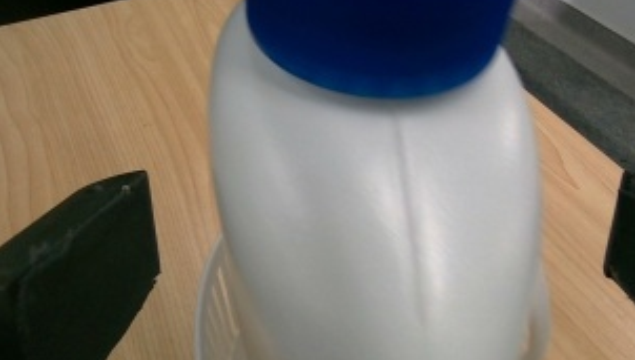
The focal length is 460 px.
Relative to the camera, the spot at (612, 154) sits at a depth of 112.5 cm.
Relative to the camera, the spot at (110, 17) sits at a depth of 42.5 cm.
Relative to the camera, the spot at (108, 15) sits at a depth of 42.7 cm.
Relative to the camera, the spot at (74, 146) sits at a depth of 32.7 cm.
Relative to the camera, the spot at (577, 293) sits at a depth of 26.6 cm.
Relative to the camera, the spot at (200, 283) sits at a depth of 26.1 cm.
